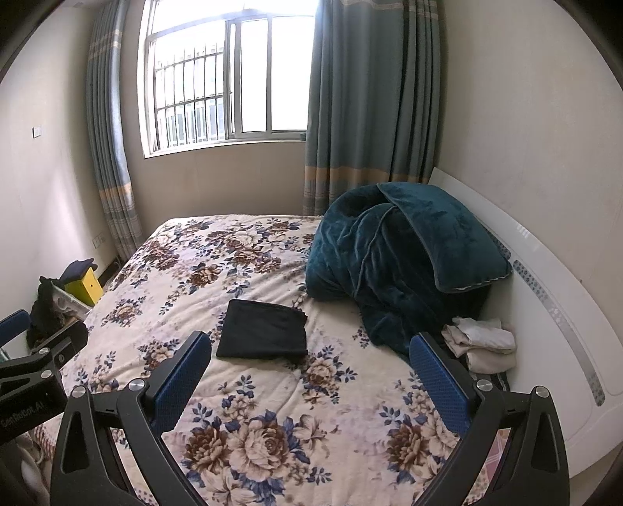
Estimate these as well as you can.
Question: What is the direct line distance between the teal plush blanket located at [393, 256] and the spot at pixel [343, 292]? Reply in plain English.
Answer: The teal plush blanket located at [393, 256] and the spot at pixel [343, 292] sit about 26.8 centimetres from each other.

Question: Guess how far the teal plush blanket located at [393, 256] is from the lens. Reply in plain English.
Answer: The depth at the teal plush blanket located at [393, 256] is 98.8 centimetres.

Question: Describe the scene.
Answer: A bedroom has a bed covered with a floral sheet, with a folded black cloth lying near the middle and teal plush bedding heaped by the white headboard. Behind the bed is a bright window with bars outside and long grey-blue curtains on either side. Open black gripper jaws with blue pads are in the foreground.

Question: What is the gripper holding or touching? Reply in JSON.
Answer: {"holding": null, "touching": null}

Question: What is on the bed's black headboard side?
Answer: The headboard is white; teal plush bedding and pale folded cloth are beside it.

